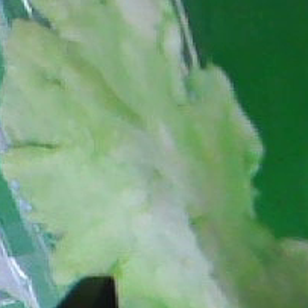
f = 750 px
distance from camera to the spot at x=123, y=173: 0.16 meters
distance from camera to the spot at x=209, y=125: 0.10 meters
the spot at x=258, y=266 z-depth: 0.09 meters
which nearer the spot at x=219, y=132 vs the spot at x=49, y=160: the spot at x=219, y=132
